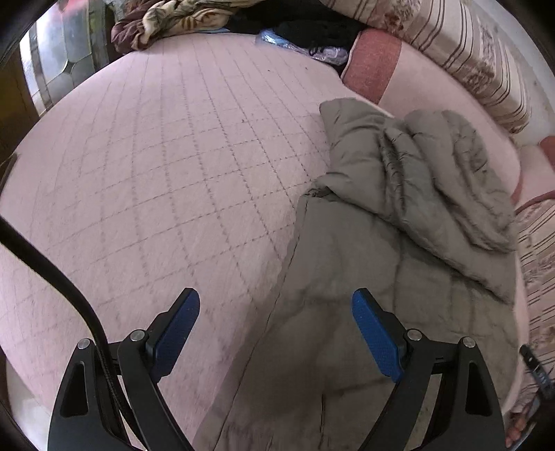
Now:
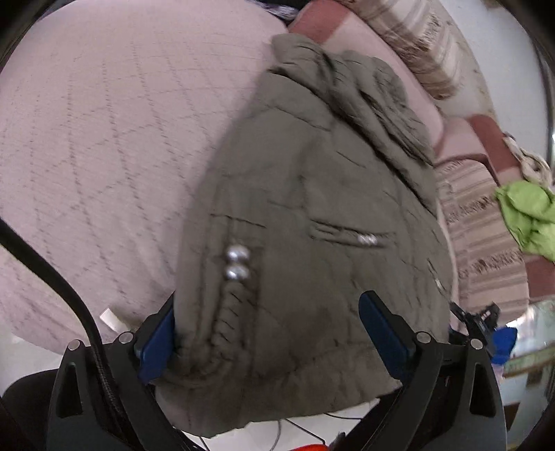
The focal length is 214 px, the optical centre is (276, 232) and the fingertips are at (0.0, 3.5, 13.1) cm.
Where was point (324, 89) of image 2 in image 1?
[389, 211]
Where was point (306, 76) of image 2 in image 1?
[364, 197]
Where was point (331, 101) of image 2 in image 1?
[399, 229]
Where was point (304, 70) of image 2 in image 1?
[360, 186]
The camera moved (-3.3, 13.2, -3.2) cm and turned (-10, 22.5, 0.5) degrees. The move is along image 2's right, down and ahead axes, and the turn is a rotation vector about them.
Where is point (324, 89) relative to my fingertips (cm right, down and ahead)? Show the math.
In image 1: (389, 211)
Lens distortion: too large to triangulate
Depth ≈ 23.0 cm
Right of the camera ≈ 6.3 cm
Down from the camera ≈ -18.7 cm
Offset = (right, down, depth) − fingertips = (6.3, -18.7, 23.0) − (0.0, 3.5, 13.1) = (6.3, -22.2, 9.9) cm
Between the fingers? no
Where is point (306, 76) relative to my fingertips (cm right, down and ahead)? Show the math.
In image 1: (364, 197)
Lens distortion: too large to triangulate
Depth ≈ 21.5 cm
Right of the camera ≈ 3.8 cm
Down from the camera ≈ -19.6 cm
Offset = (right, down, depth) − fingertips = (3.8, -19.6, 21.5) − (0.0, 3.5, 13.1) = (3.8, -23.1, 8.4) cm
Between the fingers? no
